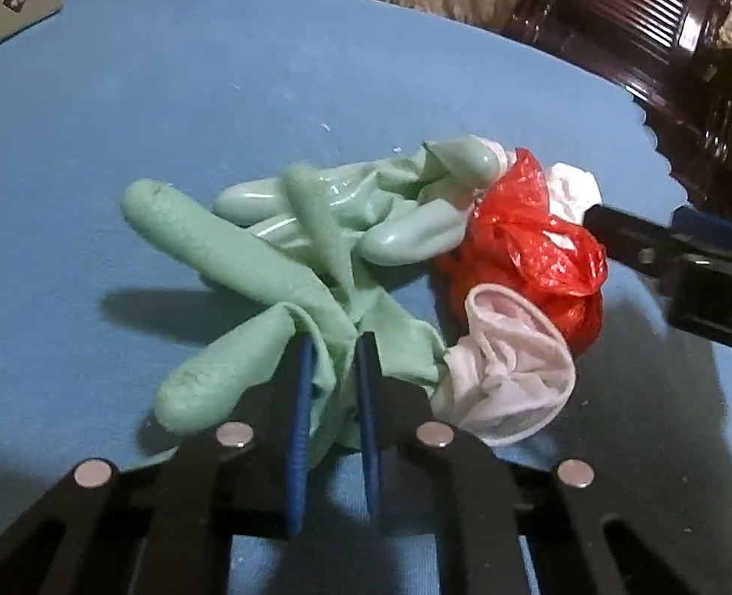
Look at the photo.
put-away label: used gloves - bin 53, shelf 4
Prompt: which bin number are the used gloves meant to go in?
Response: the used gloves go in bin 53.

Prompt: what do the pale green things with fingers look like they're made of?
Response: they look like they're made of stretchy rubber or latex.

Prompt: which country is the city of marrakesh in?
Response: marrakesh is in morocco.

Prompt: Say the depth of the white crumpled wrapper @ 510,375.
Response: 130 mm.

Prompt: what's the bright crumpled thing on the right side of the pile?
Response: a red plastic bag

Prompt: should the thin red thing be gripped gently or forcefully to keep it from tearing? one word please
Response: gently

